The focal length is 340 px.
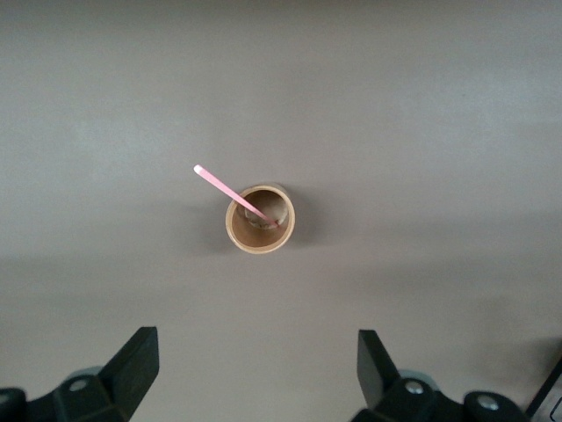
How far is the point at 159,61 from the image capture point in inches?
19.49

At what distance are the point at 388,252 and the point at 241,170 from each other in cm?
26.1

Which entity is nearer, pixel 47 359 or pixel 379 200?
pixel 379 200

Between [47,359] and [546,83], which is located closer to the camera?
[546,83]

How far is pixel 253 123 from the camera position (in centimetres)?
50.7

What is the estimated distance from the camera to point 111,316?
1.809ft

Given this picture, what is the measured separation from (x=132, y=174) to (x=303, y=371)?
0.420 m

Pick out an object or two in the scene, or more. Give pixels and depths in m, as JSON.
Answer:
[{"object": "chopstick", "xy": [235, 195], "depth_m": 0.382}]

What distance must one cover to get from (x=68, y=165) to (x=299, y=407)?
1.780 feet

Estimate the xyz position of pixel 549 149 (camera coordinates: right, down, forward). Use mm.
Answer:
(403, -96, 510)

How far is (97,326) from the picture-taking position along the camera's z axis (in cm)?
55.4

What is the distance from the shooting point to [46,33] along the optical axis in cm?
49.1

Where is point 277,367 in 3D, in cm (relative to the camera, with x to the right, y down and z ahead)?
(-1.0, 25.9, 56.3)

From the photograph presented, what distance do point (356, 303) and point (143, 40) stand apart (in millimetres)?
514

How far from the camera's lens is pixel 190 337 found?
1.824ft

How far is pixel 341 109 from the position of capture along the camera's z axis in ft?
1.652

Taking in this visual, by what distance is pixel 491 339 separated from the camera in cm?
55.4
